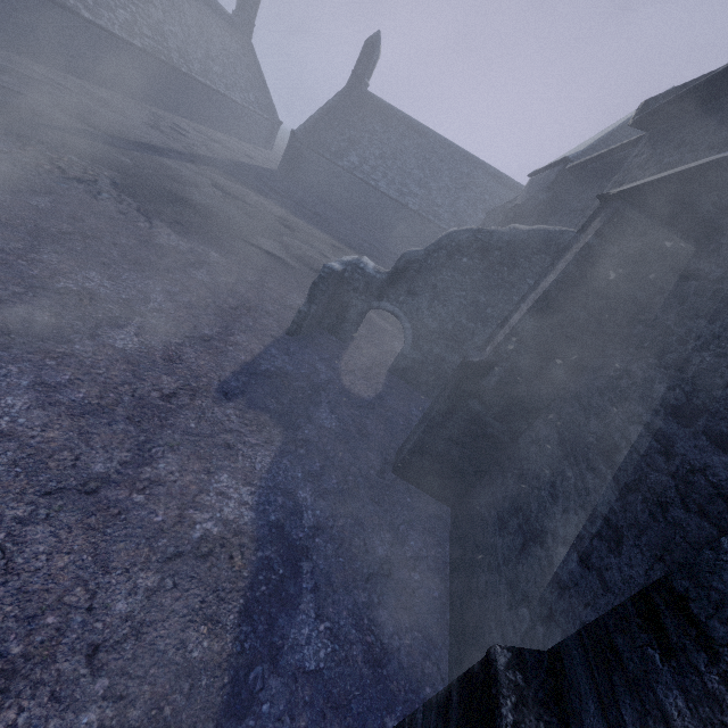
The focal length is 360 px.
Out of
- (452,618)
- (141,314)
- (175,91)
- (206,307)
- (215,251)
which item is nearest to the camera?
(452,618)

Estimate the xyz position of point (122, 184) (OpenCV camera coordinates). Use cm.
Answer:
(-698, -517, 1051)

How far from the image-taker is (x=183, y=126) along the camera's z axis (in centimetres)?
2494

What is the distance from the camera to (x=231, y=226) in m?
12.3

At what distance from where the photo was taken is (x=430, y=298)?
27.0 ft

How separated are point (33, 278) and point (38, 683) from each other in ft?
17.9

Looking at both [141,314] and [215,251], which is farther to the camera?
[215,251]

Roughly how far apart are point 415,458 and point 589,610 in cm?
317

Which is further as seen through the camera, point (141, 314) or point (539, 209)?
point (539, 209)

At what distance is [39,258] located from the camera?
19.6 feet

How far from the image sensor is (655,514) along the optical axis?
269 cm

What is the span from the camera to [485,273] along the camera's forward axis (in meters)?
7.75

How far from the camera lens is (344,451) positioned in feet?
19.1

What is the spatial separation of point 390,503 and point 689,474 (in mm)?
3615

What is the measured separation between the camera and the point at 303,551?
161 inches

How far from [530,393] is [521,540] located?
1.94 meters

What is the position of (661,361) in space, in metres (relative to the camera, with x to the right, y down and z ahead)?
(2.86, -0.03, 3.49)

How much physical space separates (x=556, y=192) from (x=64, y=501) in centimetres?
1743

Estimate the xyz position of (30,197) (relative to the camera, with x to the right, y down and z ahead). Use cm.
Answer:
(-681, -340, 742)

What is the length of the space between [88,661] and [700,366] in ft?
17.3

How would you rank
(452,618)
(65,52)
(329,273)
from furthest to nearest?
(65,52)
(329,273)
(452,618)

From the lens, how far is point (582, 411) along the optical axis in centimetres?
418
